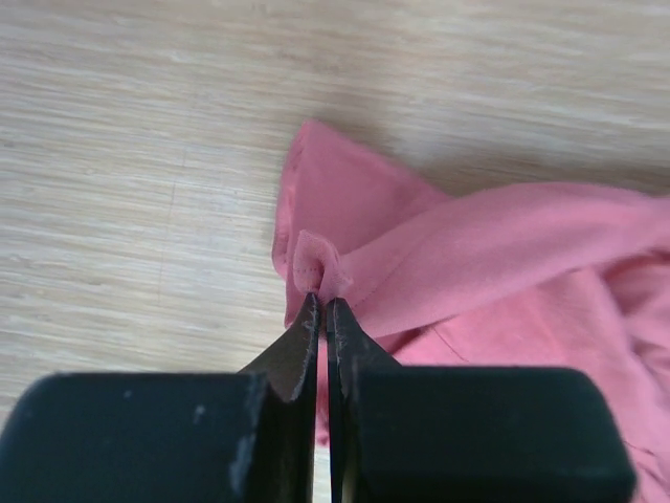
Query: What distance separates the spot at column 523, row 328 from the camera in cm?
Result: 29
Query: Need depth of the spot at column 158, row 107 from the camera. (in cm)
Result: 28
Query: From where the camera sits, does the spot at column 443, row 401 lie nearer than the spot at column 533, row 363? Reply YES or NO.
Result: YES.
Query: Which of these is closer to the viewer: the spot at column 568, row 236 or the spot at column 225, row 351?
Result: spot at column 568, row 236
Query: Would the spot at column 32, row 31 be more than 19 centimetres from the camera in this shot? Reply YES or NO.
Result: YES.
Query: Between the spot at column 158, row 107 and the spot at column 523, row 328, how far is it in cm?
Result: 30
